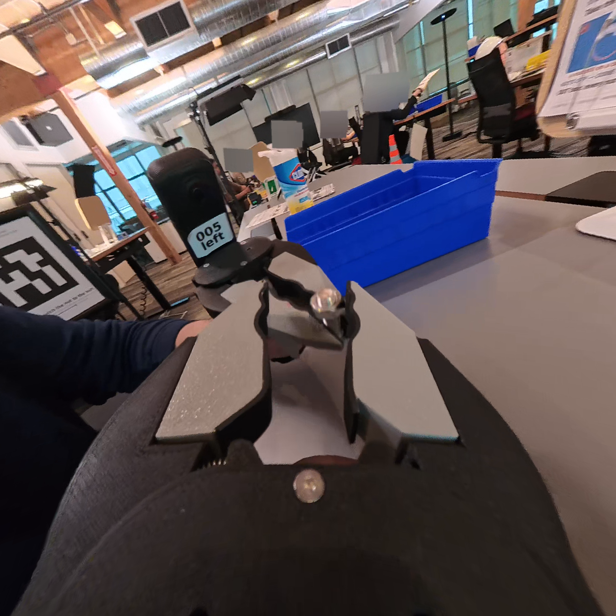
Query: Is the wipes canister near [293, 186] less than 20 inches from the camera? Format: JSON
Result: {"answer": false}
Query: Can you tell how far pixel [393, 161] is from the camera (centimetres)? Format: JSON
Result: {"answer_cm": 319.3}
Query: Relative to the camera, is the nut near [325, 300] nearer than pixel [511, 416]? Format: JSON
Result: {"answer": true}
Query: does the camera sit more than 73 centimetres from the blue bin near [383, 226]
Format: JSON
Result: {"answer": false}
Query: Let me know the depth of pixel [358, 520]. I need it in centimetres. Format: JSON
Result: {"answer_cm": 4.5}
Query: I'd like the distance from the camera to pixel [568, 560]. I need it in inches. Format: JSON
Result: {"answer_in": 1.7}
